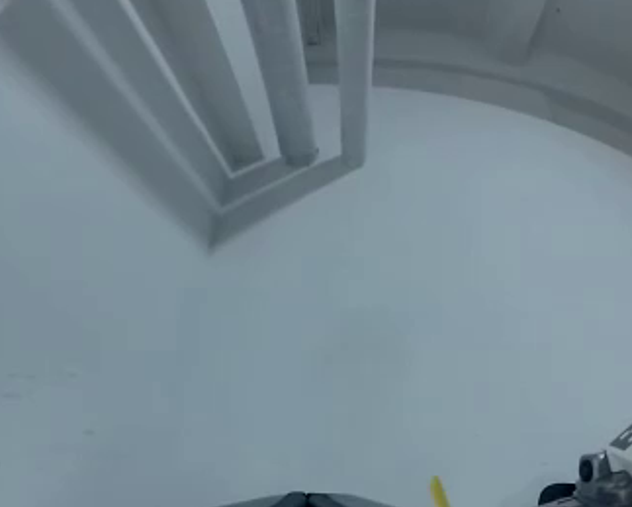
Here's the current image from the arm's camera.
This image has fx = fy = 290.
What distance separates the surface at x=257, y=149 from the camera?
~48.5 in.

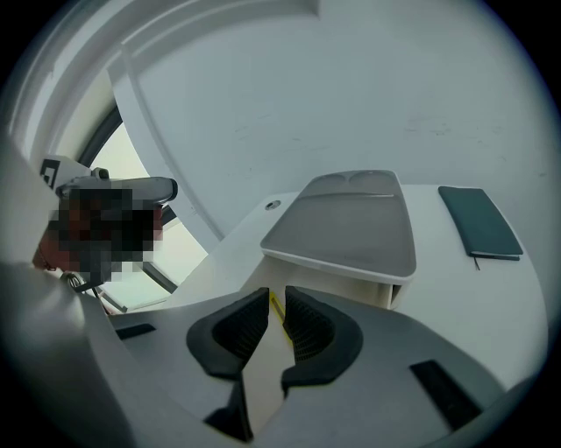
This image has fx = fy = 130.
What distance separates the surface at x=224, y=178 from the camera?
~21.5 in.

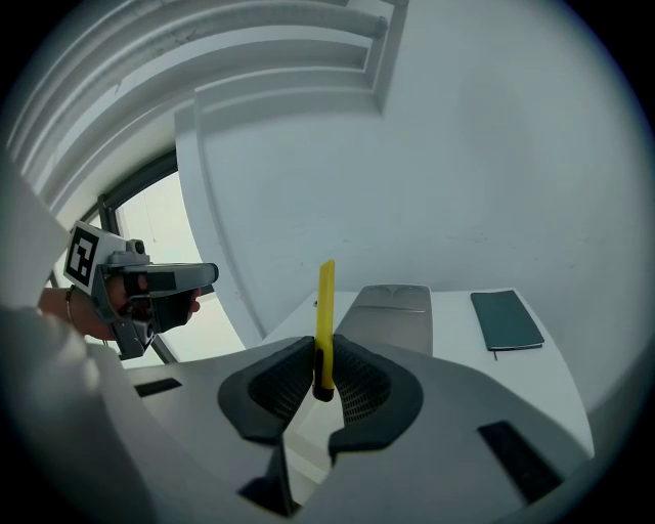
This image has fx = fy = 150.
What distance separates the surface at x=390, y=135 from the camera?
~26.5 in.

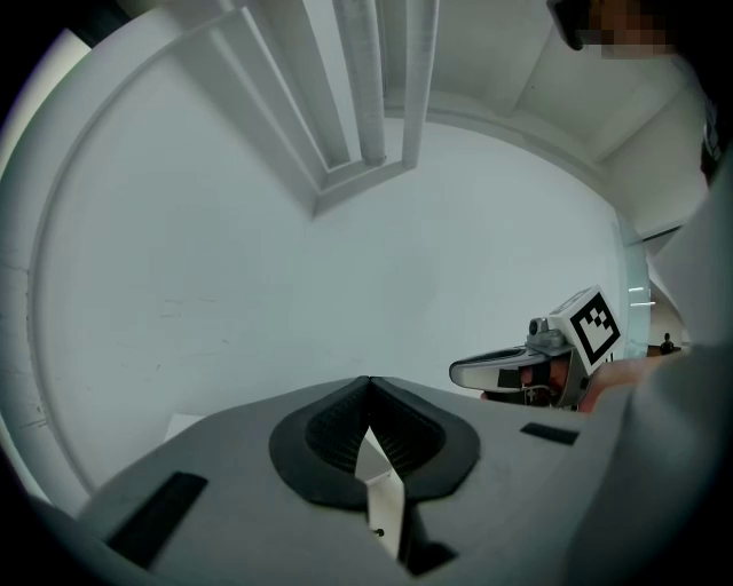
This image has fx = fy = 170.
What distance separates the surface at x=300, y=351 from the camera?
~33.2 in.

